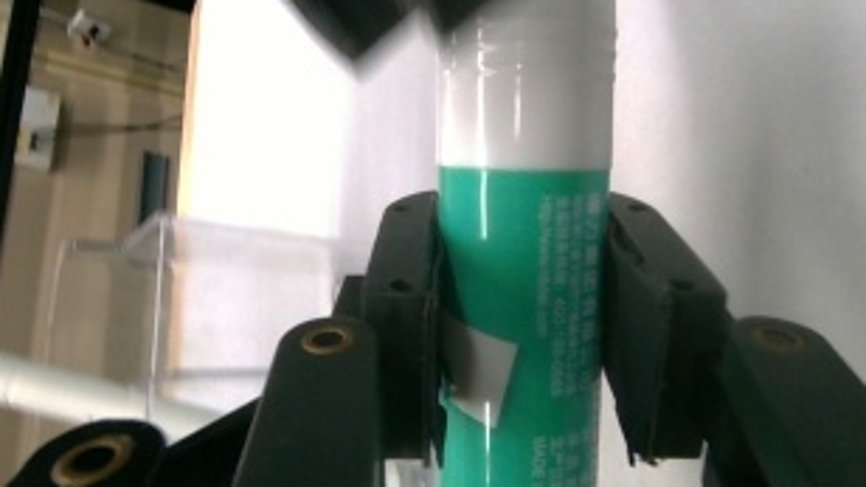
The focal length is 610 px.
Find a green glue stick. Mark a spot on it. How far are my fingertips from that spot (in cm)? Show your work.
Where the fingertips would meet: at (502, 249), depth ≈ 11.4 cm
Green glue stick: at (530, 54), depth ≈ 7.2 cm
Ahead = object depth - fingertip depth = 7.2 - 11.4 = -4.2 cm
Right of the fingertips ≈ 0.0 cm
Down from the fingertips ≈ -2.5 cm
Total distance = sqrt(ahead^2 + right^2 + down^2) = sqrt((-4.2)^2 + 0.0^2 + (-2.5)^2) = 4.9 cm
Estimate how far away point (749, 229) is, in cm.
13.1
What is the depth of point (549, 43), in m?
0.07
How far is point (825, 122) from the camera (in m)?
0.12
